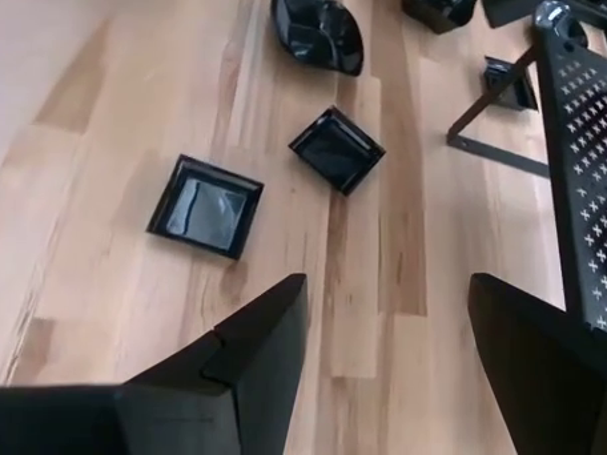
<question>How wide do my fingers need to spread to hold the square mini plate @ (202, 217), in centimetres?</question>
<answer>6.1cm</answer>
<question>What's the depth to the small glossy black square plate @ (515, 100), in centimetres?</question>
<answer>47.5cm</answer>
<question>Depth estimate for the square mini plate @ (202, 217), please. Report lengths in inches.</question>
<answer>11.7in</answer>
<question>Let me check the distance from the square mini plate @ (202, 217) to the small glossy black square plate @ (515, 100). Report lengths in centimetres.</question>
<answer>35.8cm</answer>
